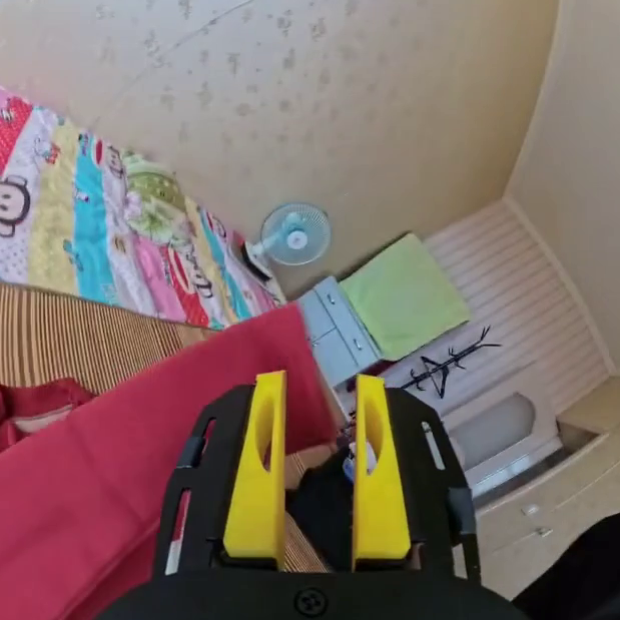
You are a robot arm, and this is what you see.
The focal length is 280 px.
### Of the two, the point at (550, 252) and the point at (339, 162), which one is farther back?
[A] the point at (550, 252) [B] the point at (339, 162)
[A]

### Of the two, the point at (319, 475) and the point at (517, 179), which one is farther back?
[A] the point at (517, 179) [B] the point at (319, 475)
[A]

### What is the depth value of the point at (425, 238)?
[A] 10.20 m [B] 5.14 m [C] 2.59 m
[C]

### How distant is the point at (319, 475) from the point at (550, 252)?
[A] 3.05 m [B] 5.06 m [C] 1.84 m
[A]

